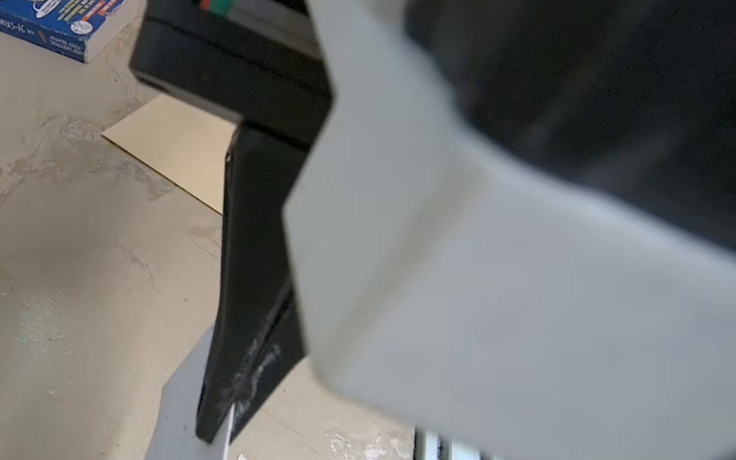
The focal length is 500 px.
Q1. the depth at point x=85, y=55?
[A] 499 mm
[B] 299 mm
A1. [A]

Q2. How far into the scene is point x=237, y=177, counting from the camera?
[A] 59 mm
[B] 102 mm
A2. [B]

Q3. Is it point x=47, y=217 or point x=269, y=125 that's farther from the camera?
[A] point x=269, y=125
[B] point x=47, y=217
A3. [B]

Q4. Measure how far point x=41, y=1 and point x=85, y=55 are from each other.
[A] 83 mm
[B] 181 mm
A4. [A]

